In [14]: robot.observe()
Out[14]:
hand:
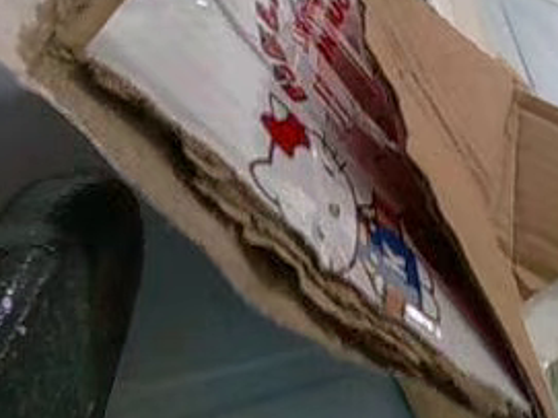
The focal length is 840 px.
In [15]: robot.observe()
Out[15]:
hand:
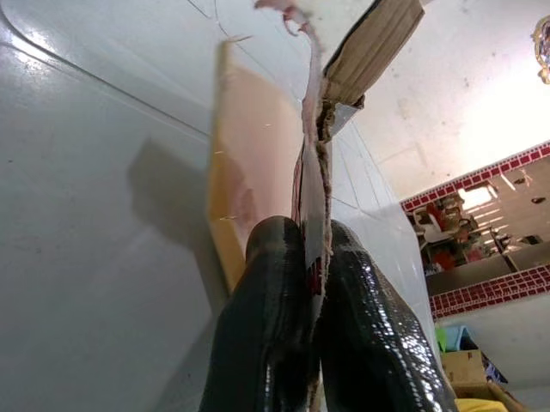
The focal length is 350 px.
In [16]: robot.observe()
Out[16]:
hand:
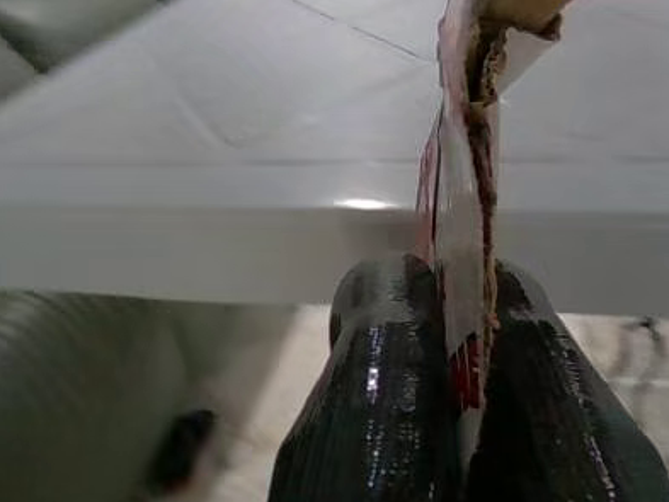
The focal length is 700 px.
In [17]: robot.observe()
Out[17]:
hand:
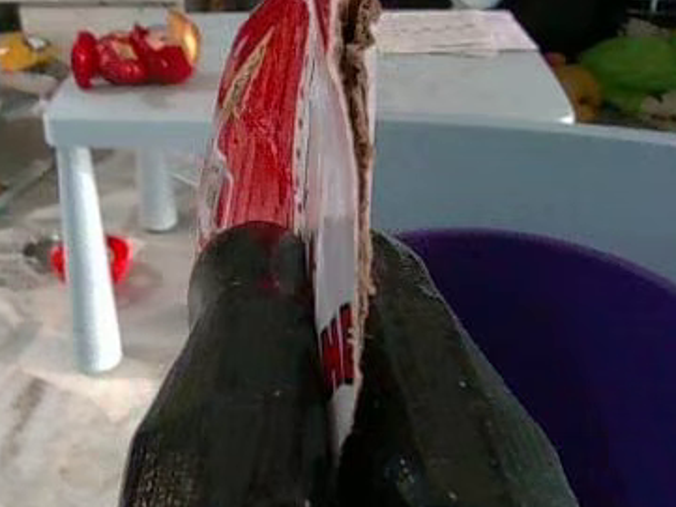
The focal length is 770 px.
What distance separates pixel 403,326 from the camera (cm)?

7.0 centimeters

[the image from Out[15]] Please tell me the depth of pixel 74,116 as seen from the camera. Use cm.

10.4 centimeters

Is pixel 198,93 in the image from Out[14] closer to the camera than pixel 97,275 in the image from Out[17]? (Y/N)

Y

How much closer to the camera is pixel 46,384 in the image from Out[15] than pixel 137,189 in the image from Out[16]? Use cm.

18.9 centimeters

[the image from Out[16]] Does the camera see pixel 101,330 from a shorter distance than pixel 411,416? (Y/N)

N

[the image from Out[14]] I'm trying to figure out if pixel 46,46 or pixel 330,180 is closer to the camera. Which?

Pixel 46,46

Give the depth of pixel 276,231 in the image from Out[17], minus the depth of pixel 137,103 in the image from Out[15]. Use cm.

-3.5 centimeters

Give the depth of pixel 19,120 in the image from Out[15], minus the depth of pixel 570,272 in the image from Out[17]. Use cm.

-42.9 centimeters

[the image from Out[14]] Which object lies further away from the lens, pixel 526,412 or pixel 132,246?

Pixel 526,412

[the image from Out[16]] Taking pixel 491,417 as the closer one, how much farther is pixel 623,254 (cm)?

13.2 centimeters

